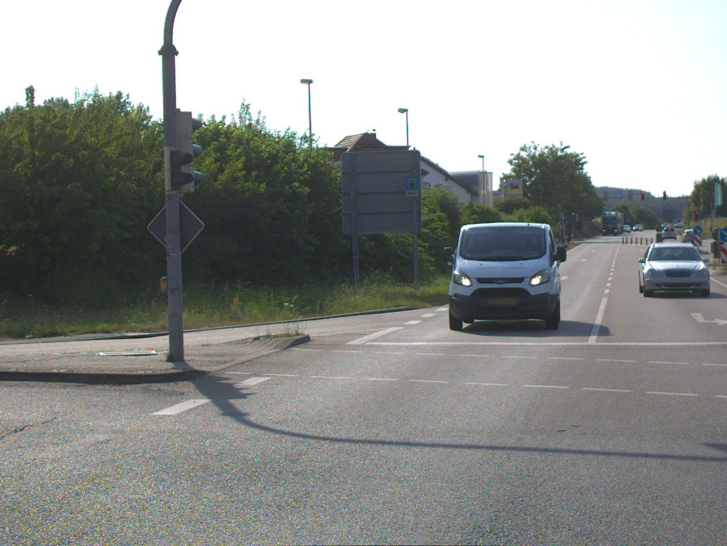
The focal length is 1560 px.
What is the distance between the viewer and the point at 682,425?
13275 mm

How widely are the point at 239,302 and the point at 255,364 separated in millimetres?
16850

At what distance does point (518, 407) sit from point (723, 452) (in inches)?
135

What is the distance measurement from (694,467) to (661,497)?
1252 mm

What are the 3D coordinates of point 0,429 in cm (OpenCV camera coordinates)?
(-310, 133, 1336)

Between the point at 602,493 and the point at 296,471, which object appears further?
the point at 296,471

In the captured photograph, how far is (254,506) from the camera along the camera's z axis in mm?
9442

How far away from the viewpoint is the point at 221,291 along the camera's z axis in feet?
128

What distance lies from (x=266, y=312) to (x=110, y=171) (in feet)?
23.5

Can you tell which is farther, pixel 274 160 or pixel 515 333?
pixel 274 160

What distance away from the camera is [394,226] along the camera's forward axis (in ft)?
158

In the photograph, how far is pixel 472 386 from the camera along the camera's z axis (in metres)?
17.1

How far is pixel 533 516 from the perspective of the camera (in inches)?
350

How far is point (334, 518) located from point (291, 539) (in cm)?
67

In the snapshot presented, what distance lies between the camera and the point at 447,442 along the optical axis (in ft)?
40.1

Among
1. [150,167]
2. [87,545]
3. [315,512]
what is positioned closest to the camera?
[87,545]

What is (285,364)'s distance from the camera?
20.4 meters

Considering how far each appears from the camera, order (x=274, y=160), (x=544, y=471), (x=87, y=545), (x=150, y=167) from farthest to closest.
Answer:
(x=274, y=160), (x=150, y=167), (x=544, y=471), (x=87, y=545)

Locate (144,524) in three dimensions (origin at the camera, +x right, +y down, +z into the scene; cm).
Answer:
(-122, 139, 870)

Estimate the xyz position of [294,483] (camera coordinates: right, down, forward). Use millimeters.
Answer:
(-450, 1372, 10222)

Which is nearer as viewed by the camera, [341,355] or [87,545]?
[87,545]

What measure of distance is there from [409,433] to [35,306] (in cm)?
2611

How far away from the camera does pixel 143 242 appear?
1682 inches
